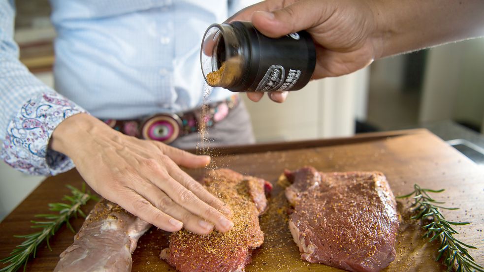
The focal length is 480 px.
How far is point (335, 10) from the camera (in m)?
0.578
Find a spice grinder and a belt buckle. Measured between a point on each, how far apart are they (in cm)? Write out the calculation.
Spice grinder: pixel (256, 58), depth ≈ 51.4 cm
Belt buckle: pixel (162, 128), depth ≈ 73.6 cm
Offset in the image plane ≈ 15.5 cm
Depth offset = 73.6 - 51.4 = 22.2 cm
Total distance = √(offset in the image plane² + depth offset²) = √(15.5² + 22.2²) = 27.1 cm
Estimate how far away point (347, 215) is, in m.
0.600
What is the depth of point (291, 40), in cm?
54.3
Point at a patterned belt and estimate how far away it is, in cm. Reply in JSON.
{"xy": [175, 122], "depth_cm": 73.6}
